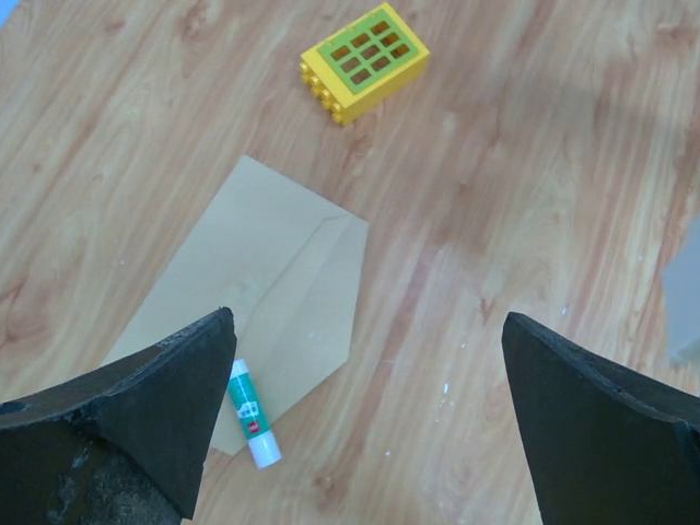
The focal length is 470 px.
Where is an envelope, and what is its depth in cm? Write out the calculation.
Pixel: (269, 257)
Edge pixels: (175, 256), (344, 361)
Size in pixels = √((344 − 175)² + (361 − 256)²) = 199 px
Real size ≈ 16.6 cm
Depth = focal length × real size ÷ size in pixels = 470 × 16.6 ÷ 199 = 39.2 cm
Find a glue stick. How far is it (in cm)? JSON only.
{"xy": [263, 443], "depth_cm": 35.4}
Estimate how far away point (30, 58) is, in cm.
42.0
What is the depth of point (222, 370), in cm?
13.7
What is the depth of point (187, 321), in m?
0.39
